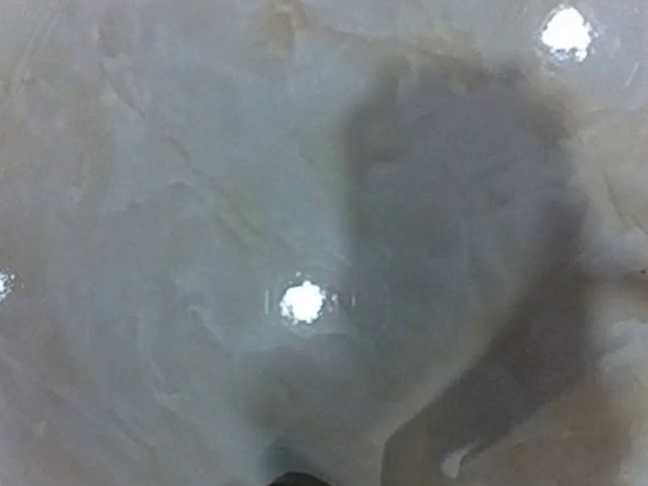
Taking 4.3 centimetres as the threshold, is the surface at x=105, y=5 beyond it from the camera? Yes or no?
yes
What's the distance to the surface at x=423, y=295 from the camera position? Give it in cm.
9.3
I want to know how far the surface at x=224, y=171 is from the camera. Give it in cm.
10.1
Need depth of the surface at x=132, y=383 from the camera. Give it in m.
0.121
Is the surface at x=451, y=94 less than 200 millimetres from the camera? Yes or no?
yes
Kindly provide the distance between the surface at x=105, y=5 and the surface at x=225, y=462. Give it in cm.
10.3
